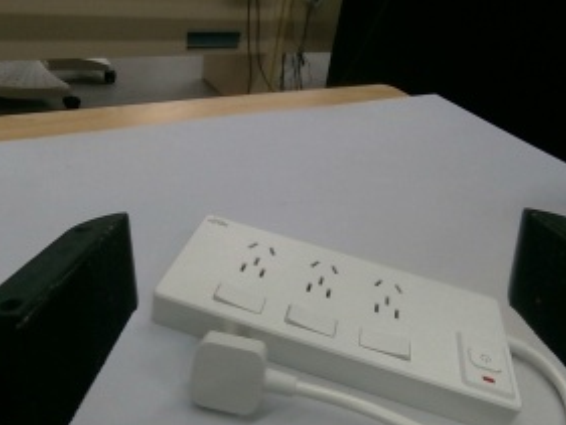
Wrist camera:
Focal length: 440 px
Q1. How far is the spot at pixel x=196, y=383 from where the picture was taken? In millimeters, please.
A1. Depth: 221 millimetres.

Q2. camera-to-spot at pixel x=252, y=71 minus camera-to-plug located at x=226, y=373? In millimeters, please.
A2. About 1486 millimetres further away.

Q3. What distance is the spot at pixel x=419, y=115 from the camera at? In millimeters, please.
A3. Maybe 628 millimetres.

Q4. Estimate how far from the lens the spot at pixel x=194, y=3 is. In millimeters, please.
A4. 1433 millimetres, roughly.

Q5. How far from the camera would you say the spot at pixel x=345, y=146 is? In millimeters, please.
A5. Close to 509 millimetres.

